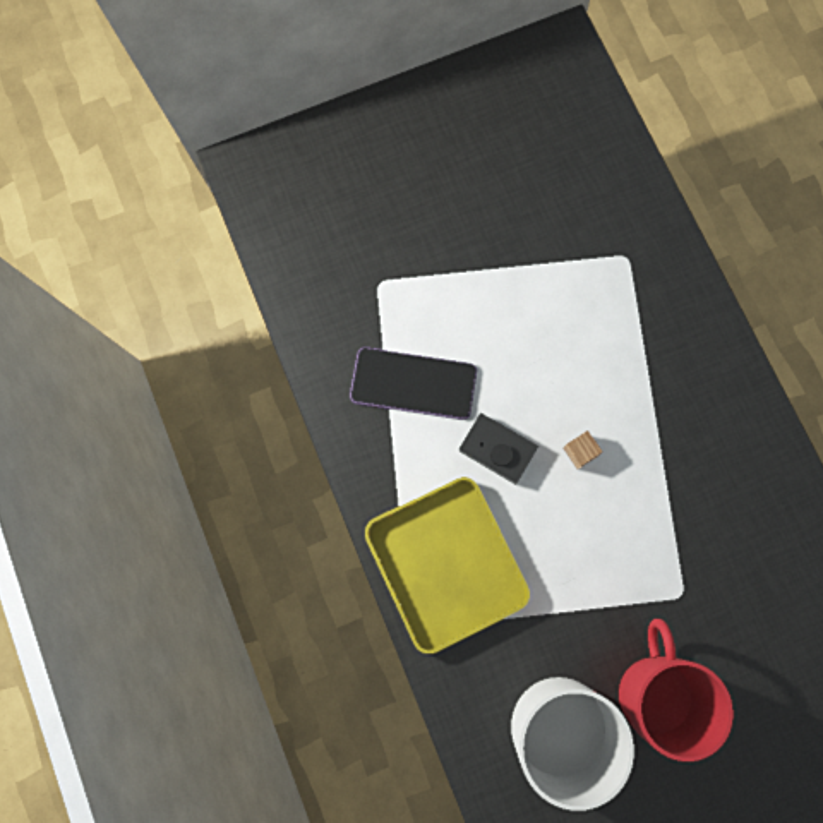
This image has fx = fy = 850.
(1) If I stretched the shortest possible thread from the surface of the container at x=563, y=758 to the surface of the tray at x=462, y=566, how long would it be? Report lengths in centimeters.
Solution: 8.1 centimeters
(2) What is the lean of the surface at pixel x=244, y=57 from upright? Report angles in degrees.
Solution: 0 degrees
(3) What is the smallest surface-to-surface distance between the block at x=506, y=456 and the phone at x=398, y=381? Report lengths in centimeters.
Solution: 1.0 centimeters
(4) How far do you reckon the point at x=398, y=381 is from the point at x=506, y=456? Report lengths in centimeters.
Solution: 16.1 centimeters
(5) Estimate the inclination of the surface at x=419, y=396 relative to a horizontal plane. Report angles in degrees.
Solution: 0 degrees
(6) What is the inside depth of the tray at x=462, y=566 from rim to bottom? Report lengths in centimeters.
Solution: 2.0 centimeters
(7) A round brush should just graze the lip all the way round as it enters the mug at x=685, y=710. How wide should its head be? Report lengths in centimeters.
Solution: 8.7 centimeters
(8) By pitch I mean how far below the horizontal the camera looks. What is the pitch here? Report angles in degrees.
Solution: 78 degrees
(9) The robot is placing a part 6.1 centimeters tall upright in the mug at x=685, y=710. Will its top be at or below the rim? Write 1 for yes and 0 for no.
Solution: 1
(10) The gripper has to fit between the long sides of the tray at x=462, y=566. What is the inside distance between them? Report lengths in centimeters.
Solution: 13.6 centimeters
